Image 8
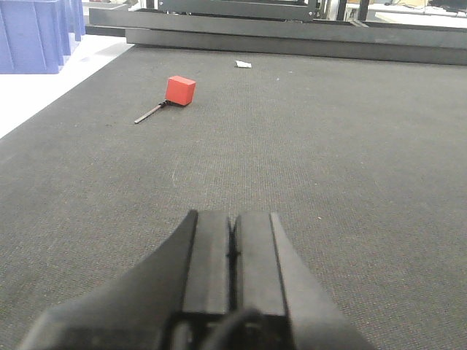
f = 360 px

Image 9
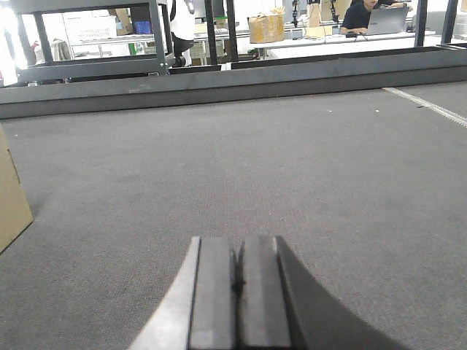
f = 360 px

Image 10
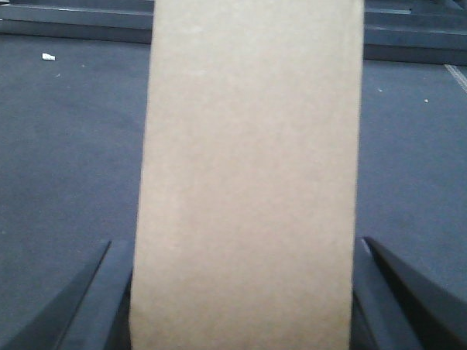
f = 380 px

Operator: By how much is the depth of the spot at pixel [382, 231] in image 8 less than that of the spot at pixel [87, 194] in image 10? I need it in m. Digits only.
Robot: 0.25
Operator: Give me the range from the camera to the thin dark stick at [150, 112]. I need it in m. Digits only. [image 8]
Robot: 0.55
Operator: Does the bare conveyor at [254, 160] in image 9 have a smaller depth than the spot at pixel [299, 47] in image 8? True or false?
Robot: true
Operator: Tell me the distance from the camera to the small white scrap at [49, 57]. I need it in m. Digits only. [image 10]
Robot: 0.99
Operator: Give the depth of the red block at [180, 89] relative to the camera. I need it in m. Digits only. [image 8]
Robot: 0.58
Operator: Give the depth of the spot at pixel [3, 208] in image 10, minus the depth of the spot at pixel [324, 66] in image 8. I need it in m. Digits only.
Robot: -0.35
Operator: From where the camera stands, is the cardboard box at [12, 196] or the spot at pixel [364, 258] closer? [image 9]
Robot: spot at pixel [364, 258]
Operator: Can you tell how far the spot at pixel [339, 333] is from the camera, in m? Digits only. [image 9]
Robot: 0.07
